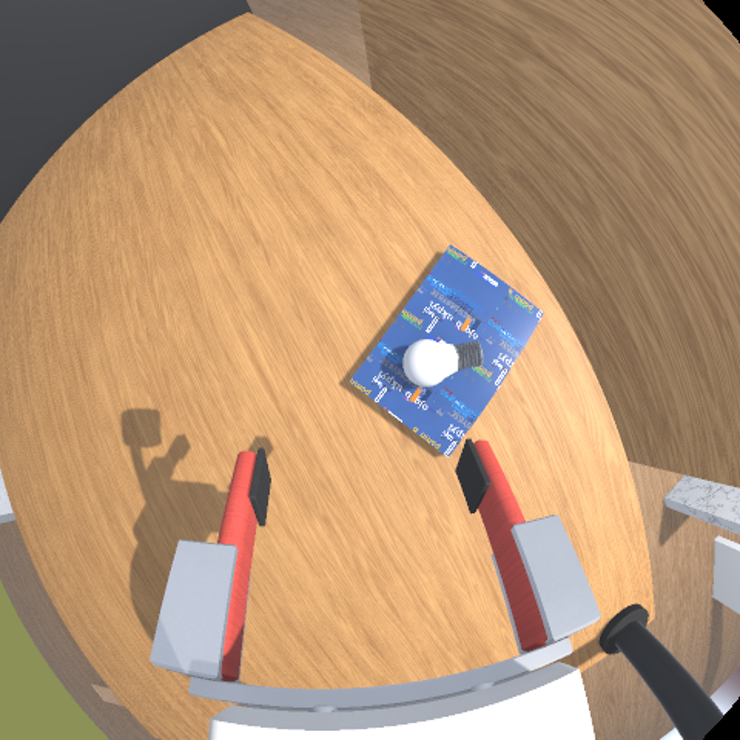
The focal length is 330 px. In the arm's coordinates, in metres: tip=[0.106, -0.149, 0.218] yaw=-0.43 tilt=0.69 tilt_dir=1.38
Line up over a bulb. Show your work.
Bulb: pixel (438, 359)
Going straight down, the gripper lands at: (383, 422)
Offset right in the picture ≈ 0.055 m
Offset up in the picture ≈ 0.058 m
Picture right, in the arm's axes = (cos(yaw), sin(yaw)) = (cos(-0.43), sin(-0.43)) = (0.909, -0.417)
Picture up, in the arm's axes = (-sin(yaw), cos(yaw)) = (0.417, 0.909)
Move = offset right × picture right + offset up × picture up = 0.055 × (0.909, -0.417) + 0.058 × (0.417, 0.909) = (0.074, 0.030) m
Goal = tip + move = (0.106, -0.149) + (0.074, 0.030) = (0.180, -0.119) m
Length of the move = √(0.074² + 0.030²) = 0.080 m
Lined up before the move (within 0.02 m)? 0.080 ≥ 0.02, so no
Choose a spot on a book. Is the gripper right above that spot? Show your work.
Book: pixel (449, 318)
Going straight down, the gripper lands at: (383, 422)
Offset right in the picture ≈ 0.077 m
Offset up in the picture ≈ 0.107 m
Picture right, in the arm's axes = (cos(yaw), sin(yaw)) = (cos(-0.43), sin(-0.43)) = (0.909, -0.417)
Picture up, in the arm's axes = (-sin(yaw), cos(yaw)) = (0.417, 0.909)
Move = offset right × picture right + offset up × picture up = 0.077 × (0.909, -0.417) + 0.107 × (0.417, 0.909) = (0.115, 0.065) m
Goal = tip + move = (0.106, -0.149) + (0.115, 0.065) = (0.221, -0.084) m
Length of the move = √(0.115² + 0.065²) = 0.132 m
Lined up (within 0.02 m)? 0.132 ≥ 0.02, so no
